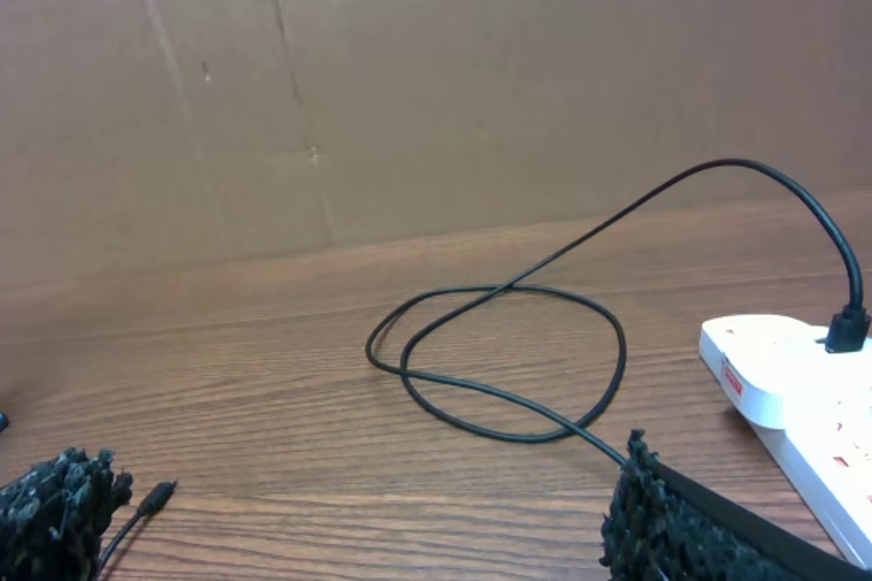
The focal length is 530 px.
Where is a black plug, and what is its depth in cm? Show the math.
Pixel: (848, 328)
Opposite edges: (843, 352), (854, 308)
Apparent span = sqrt((854 - 843)^2 + (352 - 308)^2) = 45 px
Real span: about 2.3 cm
Distance = focal length * real span / apparent span = 530 * 2.3 / 45 = 27.1 cm
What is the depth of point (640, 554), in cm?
8.7
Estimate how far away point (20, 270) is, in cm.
75.6
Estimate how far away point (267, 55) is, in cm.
56.5
